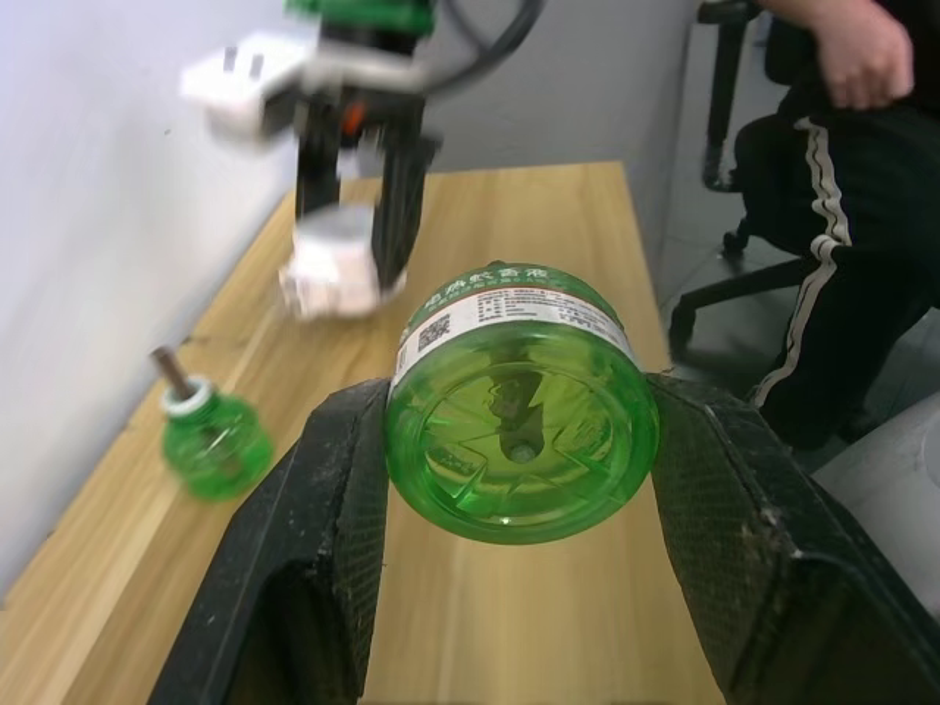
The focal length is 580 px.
Input: With +z pointing forward from the camera, does the green liquid bottle at [216, 447] have the lesser z coordinate compared with the translucent green bottle at [523, 422]?
A. yes
B. no
Output: B
Input: Suppose the green liquid bottle at [216, 447] and the translucent green bottle at [523, 422] trade spots. Would the green liquid bottle at [216, 447] then be the one farther right in the image?
A. no
B. yes
Output: B
Input: Tap the translucent green bottle at [523, 422] on its right side, camera view. Does the translucent green bottle at [523, 422] end up farther or closer, relative to the green liquid bottle at [216, 447]?
A. farther
B. closer
Output: B
